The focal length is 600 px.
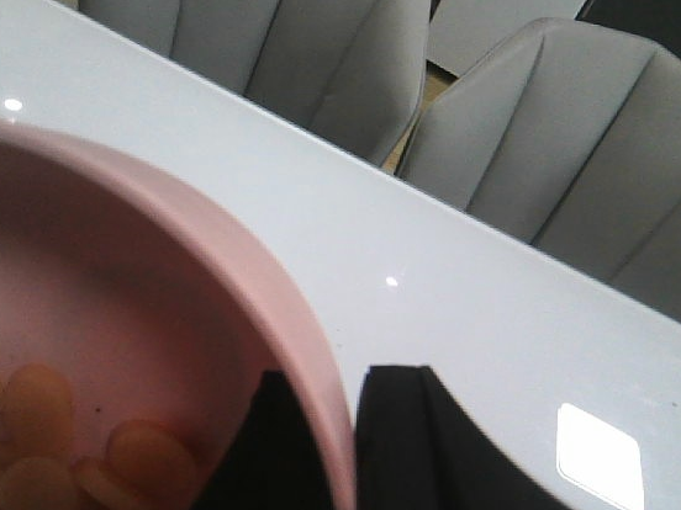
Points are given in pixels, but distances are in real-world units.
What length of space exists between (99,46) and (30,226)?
0.520 m

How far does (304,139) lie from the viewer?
0.611m

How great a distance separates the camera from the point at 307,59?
886mm

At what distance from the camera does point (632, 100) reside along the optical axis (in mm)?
836

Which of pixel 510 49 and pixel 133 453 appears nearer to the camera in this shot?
pixel 133 453

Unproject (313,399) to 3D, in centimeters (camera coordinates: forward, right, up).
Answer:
(9.7, -0.4, -2.3)

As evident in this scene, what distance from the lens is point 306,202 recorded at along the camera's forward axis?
54.2 centimetres

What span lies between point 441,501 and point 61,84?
0.547m

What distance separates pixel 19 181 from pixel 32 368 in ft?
0.174

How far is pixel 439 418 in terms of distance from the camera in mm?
95

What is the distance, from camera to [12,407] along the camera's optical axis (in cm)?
15.3

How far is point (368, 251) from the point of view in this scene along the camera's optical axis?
0.524m

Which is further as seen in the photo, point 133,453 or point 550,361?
point 550,361

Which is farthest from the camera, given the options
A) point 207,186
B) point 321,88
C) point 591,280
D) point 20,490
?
point 321,88

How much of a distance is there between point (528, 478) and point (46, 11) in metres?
0.666

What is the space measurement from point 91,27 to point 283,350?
0.625 meters

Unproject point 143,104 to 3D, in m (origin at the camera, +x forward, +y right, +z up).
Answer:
(0.554, -0.180, 0.138)

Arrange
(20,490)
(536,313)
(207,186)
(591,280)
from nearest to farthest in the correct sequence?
1. (20,490)
2. (207,186)
3. (536,313)
4. (591,280)

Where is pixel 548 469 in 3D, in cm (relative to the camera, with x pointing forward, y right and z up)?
(42.5, 14.5, -15.0)

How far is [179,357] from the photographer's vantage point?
15.5cm

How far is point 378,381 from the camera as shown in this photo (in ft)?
0.368

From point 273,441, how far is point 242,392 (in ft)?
0.173

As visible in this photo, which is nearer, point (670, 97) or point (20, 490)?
point (20, 490)
